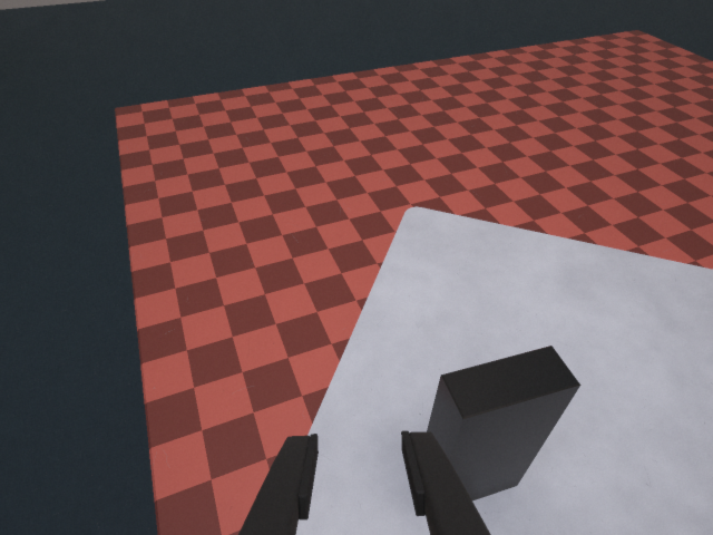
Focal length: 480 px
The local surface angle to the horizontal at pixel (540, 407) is 90 deg.
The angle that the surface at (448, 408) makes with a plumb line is 0 deg.
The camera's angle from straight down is 46 deg.
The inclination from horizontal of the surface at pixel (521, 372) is 0 deg.
